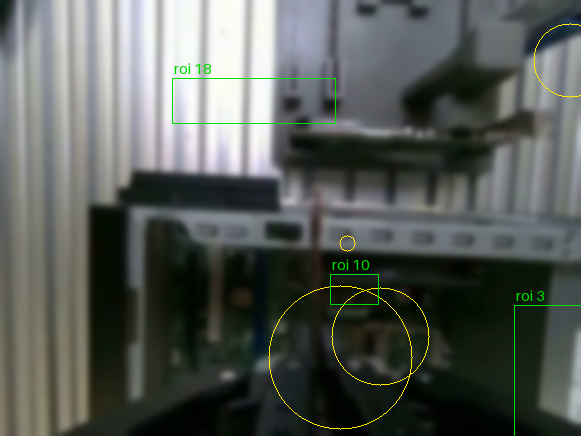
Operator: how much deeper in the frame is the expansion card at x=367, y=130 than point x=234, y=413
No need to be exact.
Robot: ~0.19 m.
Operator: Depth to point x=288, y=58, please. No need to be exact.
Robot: ~0.34 m.
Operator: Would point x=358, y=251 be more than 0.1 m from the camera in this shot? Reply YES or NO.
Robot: YES.
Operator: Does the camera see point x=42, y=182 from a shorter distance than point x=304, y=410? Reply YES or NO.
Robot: NO.
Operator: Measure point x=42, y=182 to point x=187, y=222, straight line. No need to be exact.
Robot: ~0.24 m.
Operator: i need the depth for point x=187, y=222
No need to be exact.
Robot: ~0.21 m.
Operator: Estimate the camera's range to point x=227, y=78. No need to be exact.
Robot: ~0.37 m.
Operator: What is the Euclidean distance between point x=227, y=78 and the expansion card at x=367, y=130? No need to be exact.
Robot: ~0.15 m.
